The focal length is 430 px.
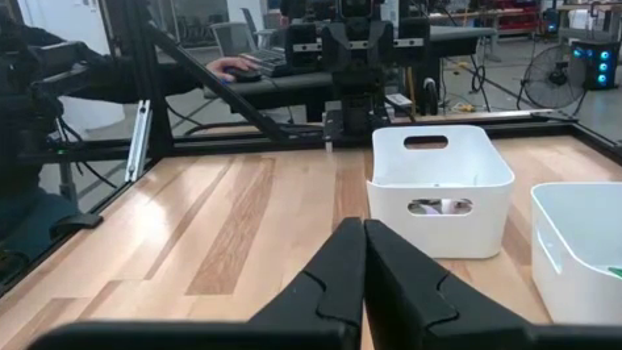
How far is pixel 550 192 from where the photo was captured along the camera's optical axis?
1.203ft

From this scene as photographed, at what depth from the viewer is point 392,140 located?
1.819 ft

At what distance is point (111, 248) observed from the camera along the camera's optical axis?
1.634 ft

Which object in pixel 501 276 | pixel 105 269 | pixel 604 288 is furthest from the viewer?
pixel 105 269

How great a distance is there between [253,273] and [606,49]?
4883 mm

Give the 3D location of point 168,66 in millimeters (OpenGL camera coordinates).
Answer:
(-254, 195, -774)

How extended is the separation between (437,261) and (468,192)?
8.0 centimetres

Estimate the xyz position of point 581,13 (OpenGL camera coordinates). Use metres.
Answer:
(2.886, 1.716, -4.420)

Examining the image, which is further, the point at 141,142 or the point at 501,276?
the point at 141,142

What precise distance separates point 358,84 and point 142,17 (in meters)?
0.373

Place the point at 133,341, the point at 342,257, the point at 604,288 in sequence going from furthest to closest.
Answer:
the point at 604,288 > the point at 342,257 > the point at 133,341

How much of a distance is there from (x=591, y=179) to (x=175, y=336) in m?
0.645

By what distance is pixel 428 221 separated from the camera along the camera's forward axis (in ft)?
1.311

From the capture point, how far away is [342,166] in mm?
683

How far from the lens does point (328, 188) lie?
603mm

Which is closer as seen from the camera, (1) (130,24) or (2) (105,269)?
(2) (105,269)

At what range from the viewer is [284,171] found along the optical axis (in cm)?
67.9

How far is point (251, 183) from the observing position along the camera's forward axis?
0.642 meters

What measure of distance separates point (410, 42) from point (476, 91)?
11.140ft

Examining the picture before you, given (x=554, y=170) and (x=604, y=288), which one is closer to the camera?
(x=604, y=288)

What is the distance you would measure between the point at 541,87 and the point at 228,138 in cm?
377.8

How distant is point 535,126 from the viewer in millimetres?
738

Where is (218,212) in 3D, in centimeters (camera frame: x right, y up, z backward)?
(-11.8, -4.8, -56.0)
